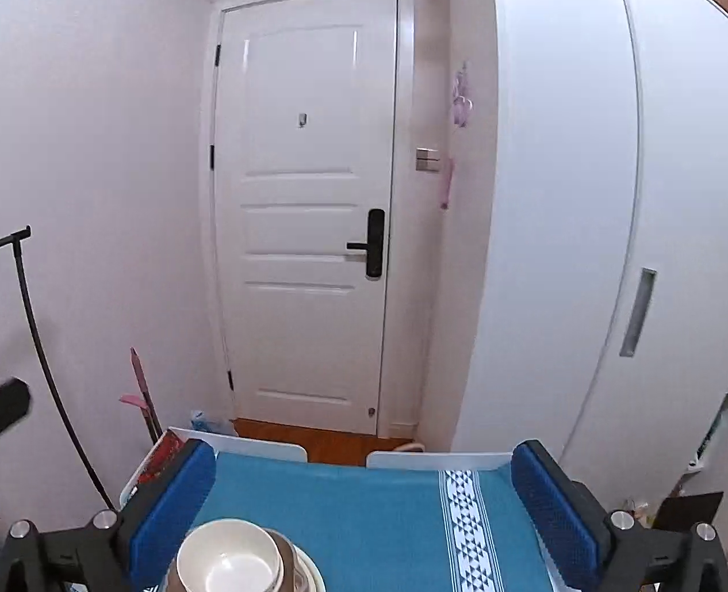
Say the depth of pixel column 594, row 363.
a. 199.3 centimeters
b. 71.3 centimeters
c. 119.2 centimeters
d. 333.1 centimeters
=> b
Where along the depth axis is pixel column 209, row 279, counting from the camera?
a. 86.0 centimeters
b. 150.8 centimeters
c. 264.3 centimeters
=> b
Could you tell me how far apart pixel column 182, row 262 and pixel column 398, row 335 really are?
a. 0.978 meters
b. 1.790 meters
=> a
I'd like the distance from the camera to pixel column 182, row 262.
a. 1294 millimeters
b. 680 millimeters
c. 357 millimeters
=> a
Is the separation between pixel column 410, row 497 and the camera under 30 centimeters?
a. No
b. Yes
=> a
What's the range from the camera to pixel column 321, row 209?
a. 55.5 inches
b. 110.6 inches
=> a
